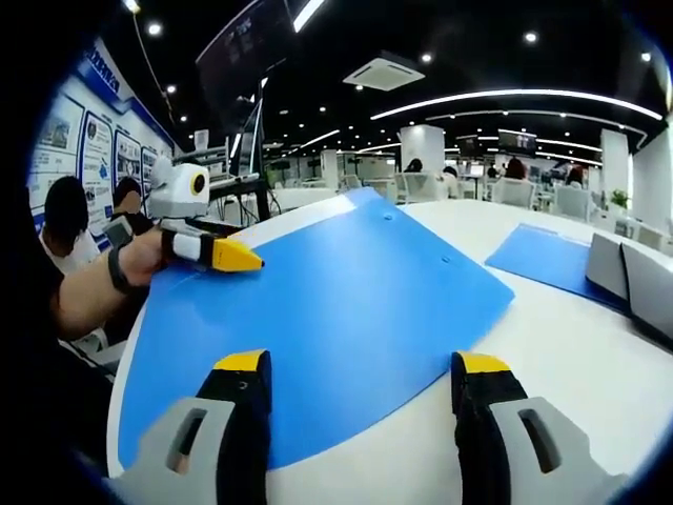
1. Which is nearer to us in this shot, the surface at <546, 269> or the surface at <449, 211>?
surface at <546, 269>
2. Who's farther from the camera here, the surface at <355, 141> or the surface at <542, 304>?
surface at <355, 141>
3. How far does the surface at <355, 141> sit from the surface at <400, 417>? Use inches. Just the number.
239.8
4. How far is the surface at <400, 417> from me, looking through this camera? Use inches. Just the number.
3.7
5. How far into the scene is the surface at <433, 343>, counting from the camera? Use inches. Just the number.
5.4
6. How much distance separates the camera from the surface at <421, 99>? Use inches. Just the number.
144.2
